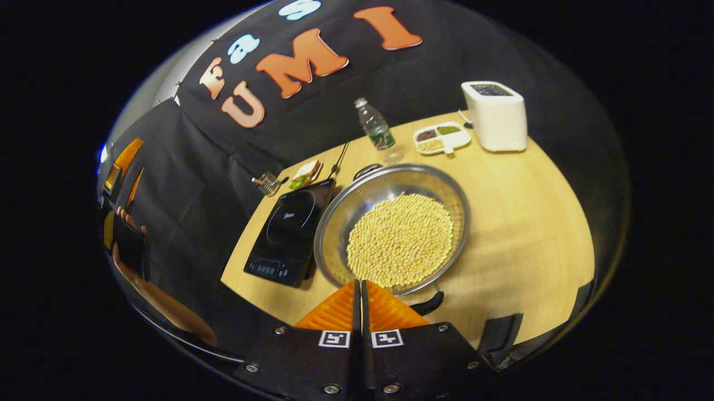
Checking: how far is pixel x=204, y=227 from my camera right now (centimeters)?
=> 88.6 cm
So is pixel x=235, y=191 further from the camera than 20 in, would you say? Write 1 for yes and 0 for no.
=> 1
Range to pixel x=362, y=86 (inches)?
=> 23.2 in
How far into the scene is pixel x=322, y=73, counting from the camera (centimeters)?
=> 53.5 cm
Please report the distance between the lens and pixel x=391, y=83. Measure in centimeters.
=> 56.5 cm
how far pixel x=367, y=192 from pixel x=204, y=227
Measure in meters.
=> 1.206 m
